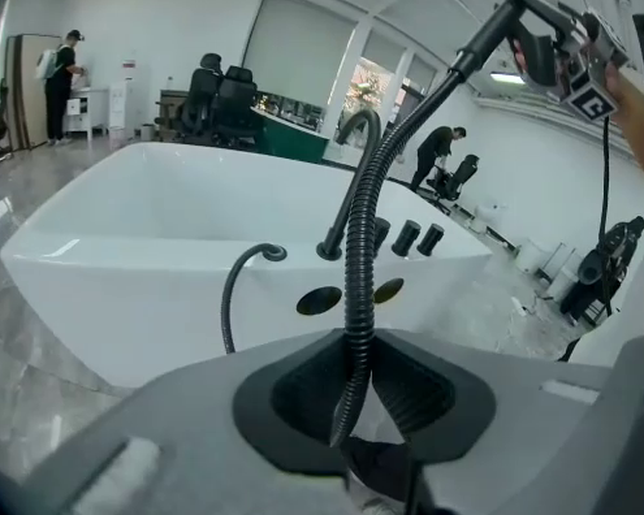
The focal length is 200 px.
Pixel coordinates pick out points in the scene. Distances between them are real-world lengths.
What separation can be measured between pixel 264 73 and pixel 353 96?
1.562m

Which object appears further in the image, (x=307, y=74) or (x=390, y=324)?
(x=307, y=74)

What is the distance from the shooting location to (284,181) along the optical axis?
932mm

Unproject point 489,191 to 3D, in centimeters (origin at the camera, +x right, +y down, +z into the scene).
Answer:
(338.1, -127.8, 296.0)

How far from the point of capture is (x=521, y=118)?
2006 millimetres

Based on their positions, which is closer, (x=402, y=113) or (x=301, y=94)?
(x=301, y=94)

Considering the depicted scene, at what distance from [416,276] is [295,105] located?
11.685ft

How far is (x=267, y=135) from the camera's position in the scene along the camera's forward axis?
92.33 inches

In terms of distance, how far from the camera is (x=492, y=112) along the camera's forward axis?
2.518m

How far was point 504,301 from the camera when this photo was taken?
140.7cm

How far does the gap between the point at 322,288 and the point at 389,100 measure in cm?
401.0

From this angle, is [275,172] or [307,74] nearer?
[275,172]

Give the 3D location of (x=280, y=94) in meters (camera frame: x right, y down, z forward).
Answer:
(-0.786, -2.664, 2.617)

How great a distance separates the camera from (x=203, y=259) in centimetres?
30.5

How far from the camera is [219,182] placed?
0.832m

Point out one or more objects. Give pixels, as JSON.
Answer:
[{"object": "single hose", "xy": [361, 256]}]

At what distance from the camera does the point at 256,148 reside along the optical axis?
8.398ft

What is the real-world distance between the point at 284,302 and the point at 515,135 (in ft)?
15.686
